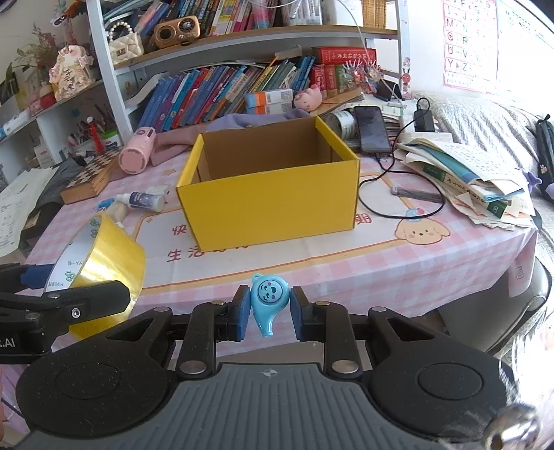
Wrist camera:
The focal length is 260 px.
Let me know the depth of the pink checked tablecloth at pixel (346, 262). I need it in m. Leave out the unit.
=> 0.346
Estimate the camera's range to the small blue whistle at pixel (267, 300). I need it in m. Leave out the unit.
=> 0.126
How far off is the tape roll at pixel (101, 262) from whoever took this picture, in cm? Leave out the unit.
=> 12.4
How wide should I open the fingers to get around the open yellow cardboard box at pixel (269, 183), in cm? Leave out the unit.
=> 24.3
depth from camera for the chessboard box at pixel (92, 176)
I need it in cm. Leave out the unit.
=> 60.9
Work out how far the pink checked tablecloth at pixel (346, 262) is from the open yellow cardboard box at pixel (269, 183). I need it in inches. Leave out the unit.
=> 5.9
